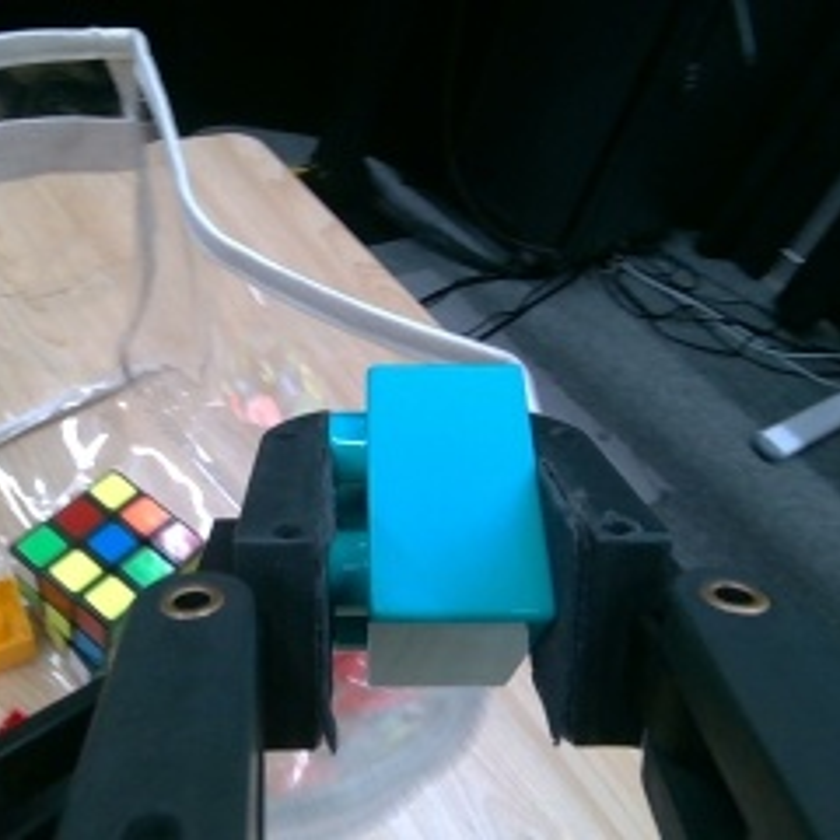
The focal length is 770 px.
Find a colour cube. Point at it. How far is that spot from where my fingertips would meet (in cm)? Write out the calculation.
Where the fingertips would meet: pixel (416, 464), depth ≈ 11.2 cm
Colour cube: pixel (113, 544), depth ≈ 30.8 cm
Ahead = object depth − fingertip depth = 30.8 − 11.2 = 19.6 cm
Right of the fingertips ≈ -10.7 cm
Down from the fingertips ≈ 4.4 cm
Straight-line distance = √(ahead² + right² + down²) = √(19.6² + (-10.7)² + 4.4²) = 22.8 cm
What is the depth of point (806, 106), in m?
1.795
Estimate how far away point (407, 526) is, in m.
0.088
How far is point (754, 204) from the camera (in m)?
1.991
